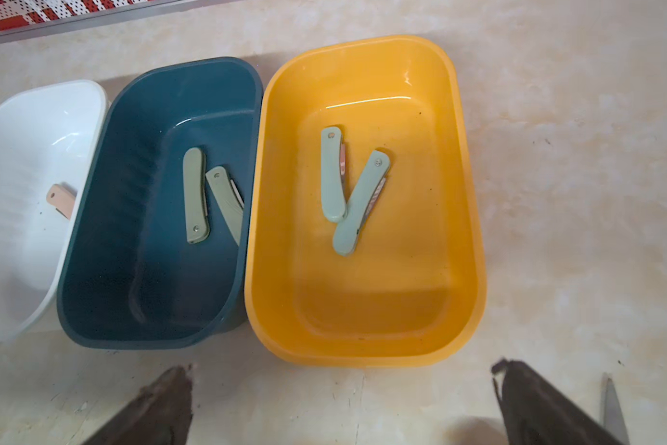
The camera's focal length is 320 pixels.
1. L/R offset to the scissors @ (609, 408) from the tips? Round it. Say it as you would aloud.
Right by seven inches.
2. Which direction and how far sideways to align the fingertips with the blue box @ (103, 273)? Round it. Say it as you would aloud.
Left by nine inches.
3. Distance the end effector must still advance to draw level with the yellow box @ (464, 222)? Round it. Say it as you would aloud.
Six inches.
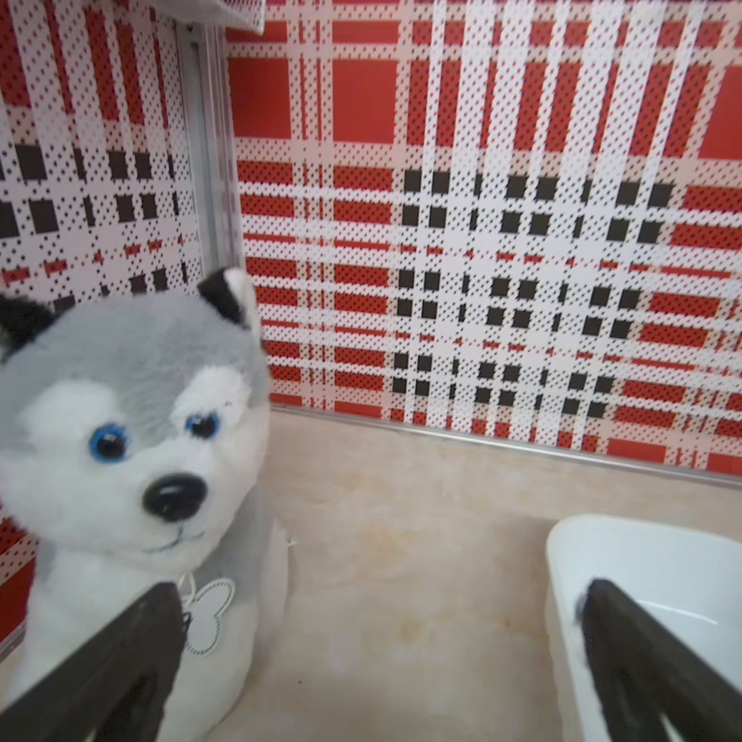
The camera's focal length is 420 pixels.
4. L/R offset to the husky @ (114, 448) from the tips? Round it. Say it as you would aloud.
Left by four inches.
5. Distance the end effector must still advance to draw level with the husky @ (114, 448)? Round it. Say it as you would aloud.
Three inches.
